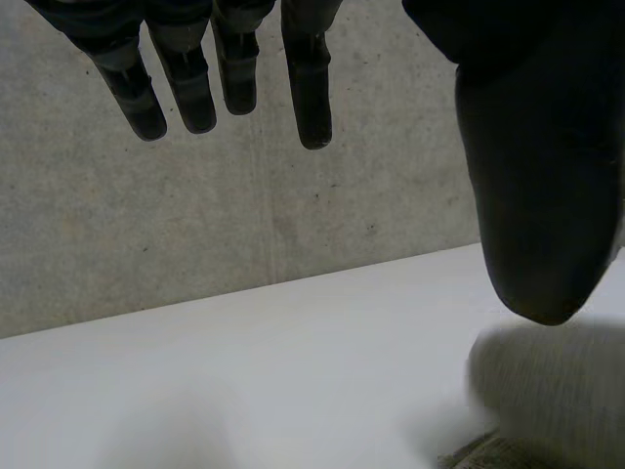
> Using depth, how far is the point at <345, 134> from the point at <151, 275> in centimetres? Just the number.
42.8
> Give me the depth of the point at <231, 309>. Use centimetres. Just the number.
60.2
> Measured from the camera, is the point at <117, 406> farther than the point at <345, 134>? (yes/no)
No
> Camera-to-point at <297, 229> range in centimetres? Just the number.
71.8
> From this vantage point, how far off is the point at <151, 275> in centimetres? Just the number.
63.6
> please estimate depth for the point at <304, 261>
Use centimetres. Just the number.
73.2
